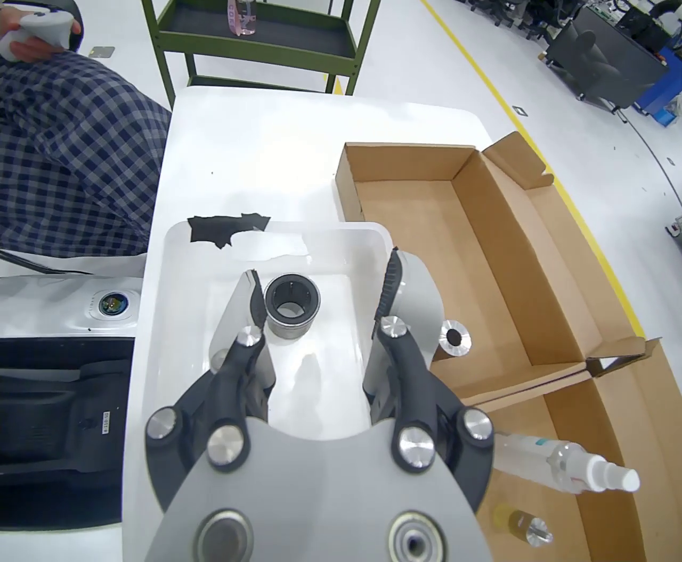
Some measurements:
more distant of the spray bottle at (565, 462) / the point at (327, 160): the point at (327, 160)
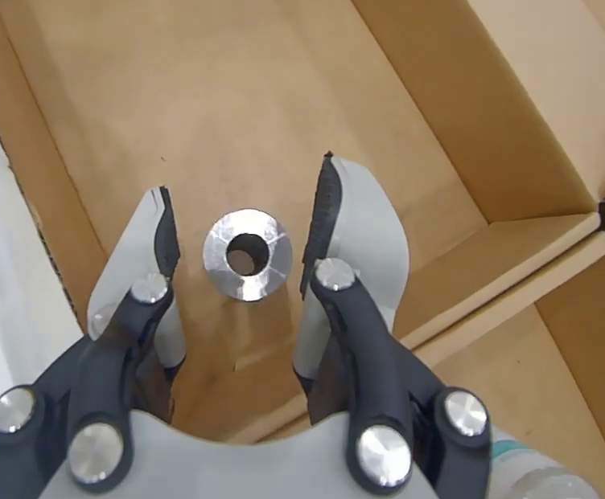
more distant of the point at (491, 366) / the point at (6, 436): the point at (491, 366)
